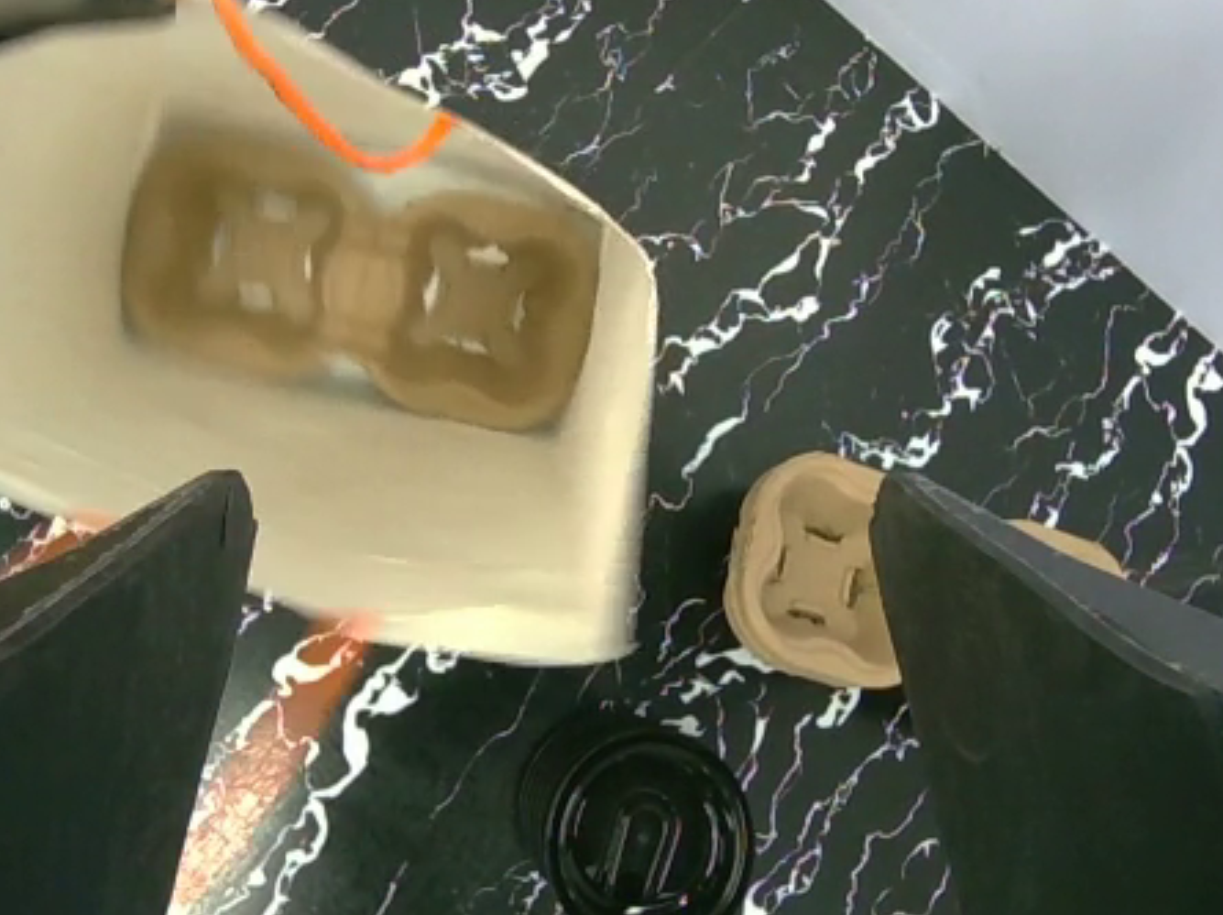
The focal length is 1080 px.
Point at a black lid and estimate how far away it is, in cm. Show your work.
Position in the image: (636, 811)
Edges: (548, 877), (737, 783)
Size in the image = sqrt((737 - 548)**2 + (877 - 783)**2) = 211 px
Actual size ~ 8.8 cm
Depth = focal length * actual size / size in the image = 1080 * 8.8 / 211 = 45.0 cm
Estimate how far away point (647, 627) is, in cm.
56.5
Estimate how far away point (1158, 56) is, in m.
0.58
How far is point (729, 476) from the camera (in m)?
0.60
